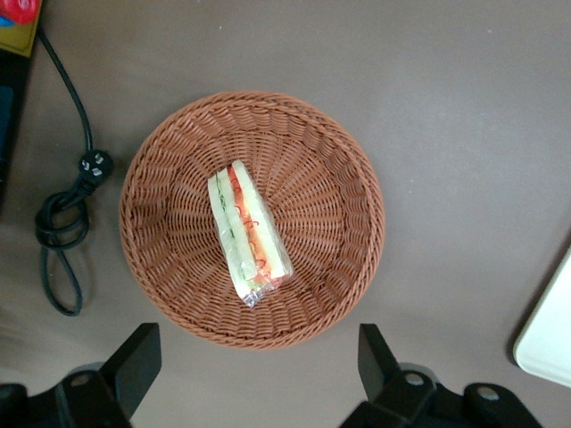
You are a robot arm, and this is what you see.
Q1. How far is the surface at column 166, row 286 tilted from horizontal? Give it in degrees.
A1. 58

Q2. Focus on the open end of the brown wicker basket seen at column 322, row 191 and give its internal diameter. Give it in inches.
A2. 11

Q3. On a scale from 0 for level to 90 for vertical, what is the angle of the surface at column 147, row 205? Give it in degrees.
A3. 60

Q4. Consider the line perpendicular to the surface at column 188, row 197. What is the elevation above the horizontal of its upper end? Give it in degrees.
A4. 84

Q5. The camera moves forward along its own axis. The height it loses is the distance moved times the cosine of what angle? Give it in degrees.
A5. 12

